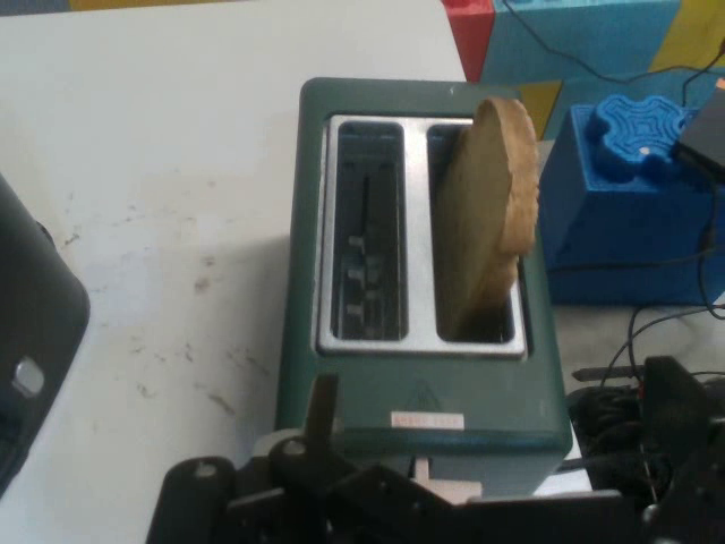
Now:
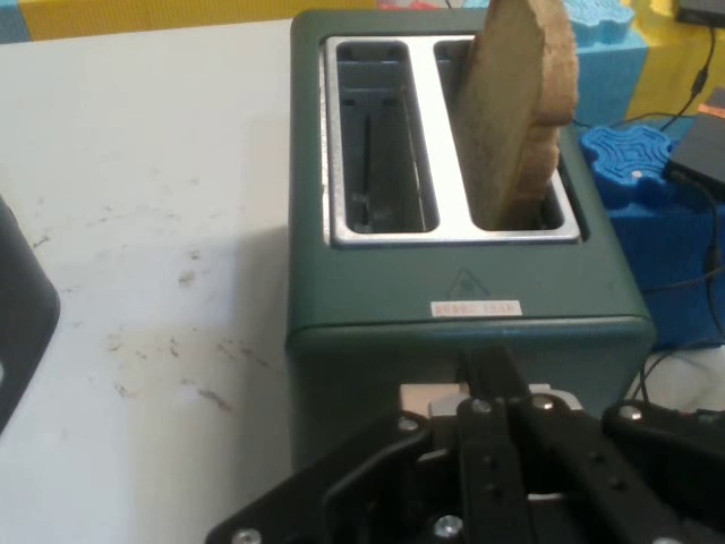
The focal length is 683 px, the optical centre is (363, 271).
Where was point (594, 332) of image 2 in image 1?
[521, 446]
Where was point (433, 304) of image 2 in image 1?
[393, 413]
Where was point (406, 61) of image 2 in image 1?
[400, 143]
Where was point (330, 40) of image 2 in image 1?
[333, 119]
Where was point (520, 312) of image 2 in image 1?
[462, 425]
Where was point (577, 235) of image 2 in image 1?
[523, 350]
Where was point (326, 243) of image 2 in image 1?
[312, 346]
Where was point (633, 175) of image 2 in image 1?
[641, 151]
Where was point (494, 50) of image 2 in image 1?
[478, 154]
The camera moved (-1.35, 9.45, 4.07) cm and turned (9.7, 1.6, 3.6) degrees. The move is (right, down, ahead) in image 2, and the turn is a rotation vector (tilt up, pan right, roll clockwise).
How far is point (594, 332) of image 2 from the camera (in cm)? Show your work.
Match in image 1: (521, 446)
Lens distortion: small
With the camera's turn undone = (521, 446) rotated by (-9.7, -1.6, -3.6) degrees = (525, 564)
Shift in y = 564 - 332 = 232 px
Pixels from centre = 564 - 271 = 293 px
Depth = (focal length · move down - pixels from centre · move ahead) / shift = (683 · 9.45 - 293 · 4.07) / 232 = (6454.35 - 1192.51) / 232 = 5261.84 / 232 = 22.7 cm
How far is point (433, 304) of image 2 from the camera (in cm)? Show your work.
Match in image 1: (393, 413)
Lens distortion: small
With the camera's turn undone = (393, 413) rotated by (-9.7, -1.6, -3.6) degrees = (388, 537)
Shift in y = 537 - 304 = 233 px
Pixels from centre = 537 - 271 = 266 px
Depth = (focal length · move down - pixels from centre · move ahead) / shift = (683 · 9.45 - 266 · 4.07) / 233 = (6454.35 - 1082.62) / 233 = 5371.73 / 233 = 23.1 cm
